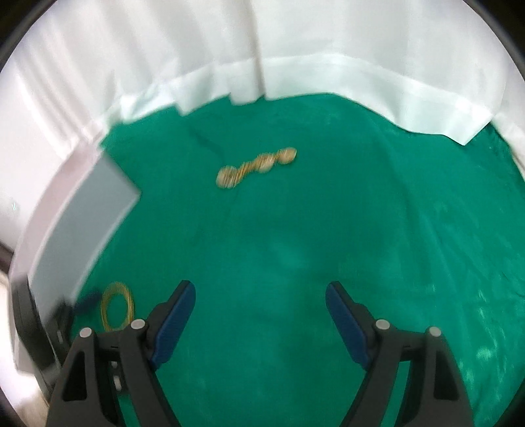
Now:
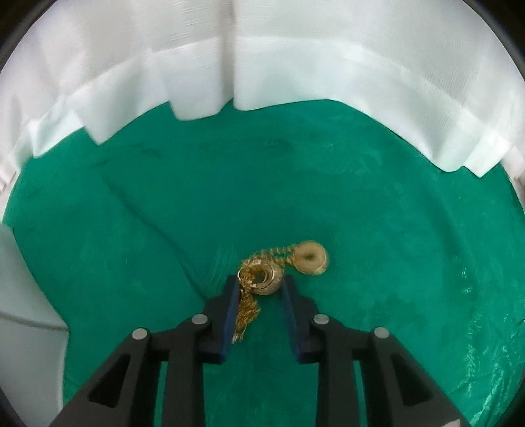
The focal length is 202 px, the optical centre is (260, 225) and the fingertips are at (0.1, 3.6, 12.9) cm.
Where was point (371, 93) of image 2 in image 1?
[353, 84]
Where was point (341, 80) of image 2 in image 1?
[330, 78]
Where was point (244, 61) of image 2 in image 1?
[268, 72]
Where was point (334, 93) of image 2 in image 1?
[326, 87]
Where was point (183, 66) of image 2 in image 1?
[235, 73]
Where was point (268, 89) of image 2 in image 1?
[284, 87]
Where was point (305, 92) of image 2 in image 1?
[308, 88]
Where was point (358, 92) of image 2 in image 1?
[343, 84]
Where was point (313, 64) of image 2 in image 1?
[309, 70]
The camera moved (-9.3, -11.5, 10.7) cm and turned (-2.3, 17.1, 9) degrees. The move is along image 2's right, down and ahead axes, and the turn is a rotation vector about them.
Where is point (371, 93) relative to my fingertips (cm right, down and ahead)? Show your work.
Match in image 1: (353, 84)
Lens distortion: too large to triangulate
Depth by eye ~ 17.4 cm
Right of the camera ~ 13.2 cm
Down from the camera ~ -15.6 cm
Offset = (right, down, depth) - fingertips = (13.2, -15.6, 17.4) - (0.1, 3.6, 12.9) = (13.1, -19.2, 4.5) cm
Would the fingertips close on that exact spot? no
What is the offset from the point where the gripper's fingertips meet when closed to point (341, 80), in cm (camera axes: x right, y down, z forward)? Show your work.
Match in image 1: (330, 78)
Lens distortion: large, but it mostly cancels out here
Corrected for the turn = (330, 78) rotated by (2.3, -17.1, -9) degrees = (245, 67)
Disparity in x = 245 - 341 = -96 px
Pixels from centre = 245 - 260 = -15 px
Depth = (focal length * move right - pixels from centre * move ahead) / disparity = (202 * (-9.3) - (-15) * 10.7) / (-96) = (-1878.6 - (-160.5)) / (-96) = -1718.1 / (-96) = 17.9 cm
Right of the camera ~ 9.6 cm
Down from the camera ~ -17.2 cm
Offset = (right, down, depth) - fingertips = (9.6, -17.2, 17.9) - (0.1, 3.6, 12.9) = (9.5, -20.8, 5.0) cm
Would the fingertips close on that exact spot? no
